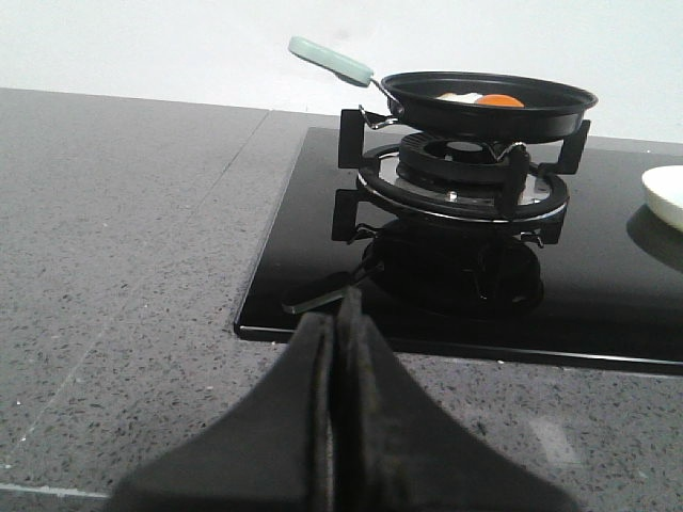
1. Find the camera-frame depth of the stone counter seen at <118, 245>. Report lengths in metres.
approximately 0.327 m
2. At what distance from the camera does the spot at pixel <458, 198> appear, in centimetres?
approximately 40.7 cm
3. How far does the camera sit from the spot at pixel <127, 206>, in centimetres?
approximately 38.4 cm
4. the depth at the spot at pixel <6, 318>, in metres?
approximately 0.251 m
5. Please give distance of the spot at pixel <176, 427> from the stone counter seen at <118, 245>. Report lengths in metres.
approximately 0.163 m
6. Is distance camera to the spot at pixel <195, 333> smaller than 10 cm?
no
